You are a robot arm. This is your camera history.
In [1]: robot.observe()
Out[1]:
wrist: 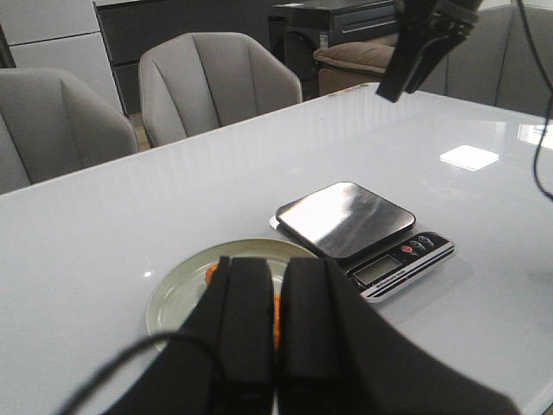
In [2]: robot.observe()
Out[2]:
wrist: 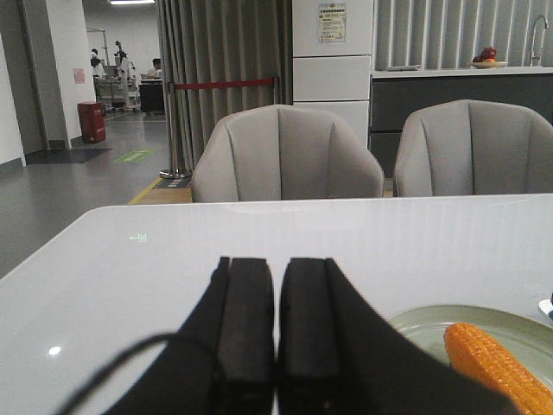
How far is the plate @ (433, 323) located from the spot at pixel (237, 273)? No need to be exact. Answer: Roughly 39 cm in a straight line.
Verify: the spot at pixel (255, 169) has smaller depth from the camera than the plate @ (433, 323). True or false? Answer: false
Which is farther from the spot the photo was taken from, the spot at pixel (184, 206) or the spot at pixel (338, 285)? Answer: The spot at pixel (184, 206) is the farther one.
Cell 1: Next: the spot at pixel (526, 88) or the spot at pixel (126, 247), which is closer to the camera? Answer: The spot at pixel (126, 247) is the nearer one.
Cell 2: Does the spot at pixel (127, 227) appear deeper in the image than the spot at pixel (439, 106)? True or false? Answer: false
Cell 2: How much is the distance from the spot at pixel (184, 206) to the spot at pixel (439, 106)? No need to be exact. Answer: Approximately 79 cm.
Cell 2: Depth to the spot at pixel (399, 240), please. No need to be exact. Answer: 67 cm.
